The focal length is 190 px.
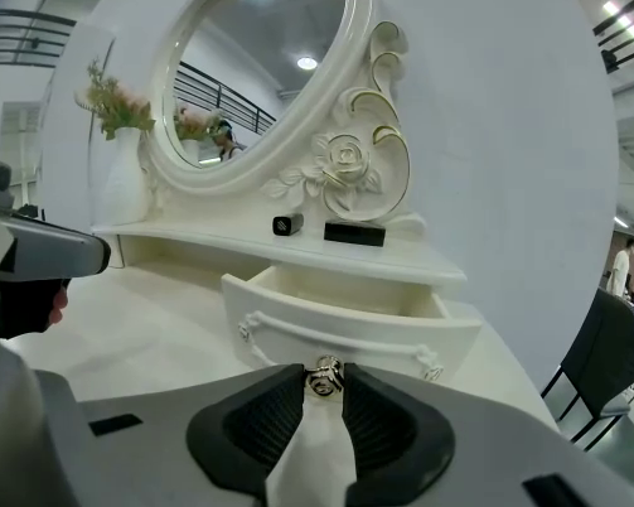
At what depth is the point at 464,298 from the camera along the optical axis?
0.270m

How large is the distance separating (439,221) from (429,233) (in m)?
0.026

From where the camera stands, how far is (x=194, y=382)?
0.112 metres

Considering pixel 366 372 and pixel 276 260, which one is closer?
pixel 366 372

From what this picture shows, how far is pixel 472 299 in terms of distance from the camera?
267mm

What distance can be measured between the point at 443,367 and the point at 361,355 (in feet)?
0.214

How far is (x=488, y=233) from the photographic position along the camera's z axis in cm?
24.5

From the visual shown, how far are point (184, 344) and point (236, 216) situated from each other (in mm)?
229

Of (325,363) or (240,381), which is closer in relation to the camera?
(240,381)

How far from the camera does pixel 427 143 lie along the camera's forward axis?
24.5cm

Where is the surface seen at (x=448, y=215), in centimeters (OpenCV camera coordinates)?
(20.1, -6.3, 25.8)

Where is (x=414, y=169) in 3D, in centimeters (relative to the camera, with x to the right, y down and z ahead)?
(14.5, -12.9, 26.0)

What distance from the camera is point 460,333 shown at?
0.093m

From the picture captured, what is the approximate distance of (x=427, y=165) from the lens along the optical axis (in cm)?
25.3

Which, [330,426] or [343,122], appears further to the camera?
[343,122]

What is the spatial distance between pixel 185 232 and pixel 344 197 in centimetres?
21.0

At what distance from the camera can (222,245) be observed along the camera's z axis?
0.595 feet

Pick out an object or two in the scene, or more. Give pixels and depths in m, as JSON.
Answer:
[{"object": "small metal knob", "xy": [323, 377], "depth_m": 0.096}]
